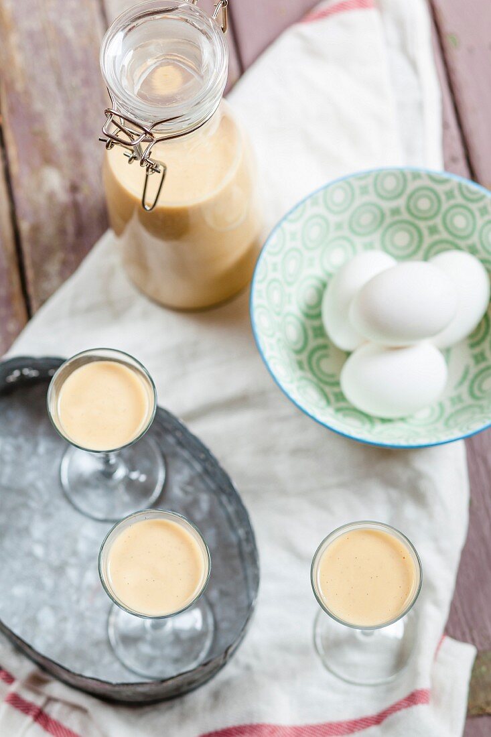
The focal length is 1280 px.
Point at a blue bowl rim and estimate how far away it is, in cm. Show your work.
Position in the image: (254, 279)
Opposite edges: (356, 441), (362, 171)
Span in pixels = √((362 - 356)² + (441 - 171)²) = 270 px
Real span ≈ 14.5 cm
Depth = focal length × real span / span in pixels = 1280 × 14.5 / 270 = 68.7 cm
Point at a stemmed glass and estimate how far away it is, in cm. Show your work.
Position in the image: (109, 465)
Opposite edges: (96, 349), (119, 518)
Span in pixels = √((119 - 96)² + (518 - 349)²) = 171 px
Real span ≈ 9.2 cm
Depth = focal length × real span / span in pixels = 1280 × 9.2 / 171 = 68.9 cm
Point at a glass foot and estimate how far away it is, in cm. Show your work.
Position in the image: (162, 641)
Opposite edges: (112, 646), (212, 636)
Span in pixels = √((212 - 112)² + (646 - 636)²) = 100 px
Real span ≈ 5.2 cm
Depth = focal length × real span / span in pixels = 1280 × 5.2 / 100 = 66.6 cm
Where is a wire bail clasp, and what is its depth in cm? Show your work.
Position in the image: (134, 148)
Opposite edges: (110, 108), (159, 195)
Span in pixels = √((159 - 110)² + (195 - 108)²) = 100 px
Real span ≈ 4.6 cm
Depth = focal length × real span / span in pixels = 1280 × 4.6 / 100 = 58.9 cm
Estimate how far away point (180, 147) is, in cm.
61.3
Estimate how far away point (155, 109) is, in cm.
58.5
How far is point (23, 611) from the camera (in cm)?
66.3
